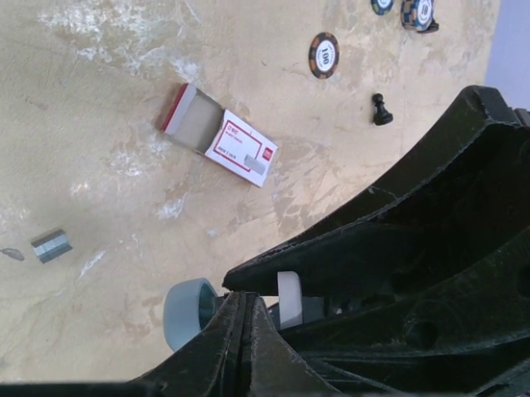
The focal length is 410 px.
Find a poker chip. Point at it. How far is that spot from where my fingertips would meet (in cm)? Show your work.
Where the fingertips would meet: pixel (246, 302), depth ≈ 14.8 cm
Poker chip: pixel (323, 55), depth ≈ 37.4 cm
Ahead = object depth − fingertip depth = 37.4 − 14.8 = 22.6 cm
Right of the fingertips ≈ 5.8 cm
Down from the fingertips ≈ -18.7 cm
Total distance = √(ahead² + right² + down²) = √(22.6² + 5.8² + (-18.7)²) = 29.9 cm
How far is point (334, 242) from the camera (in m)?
0.157
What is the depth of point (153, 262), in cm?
32.3
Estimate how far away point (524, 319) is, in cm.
9.4
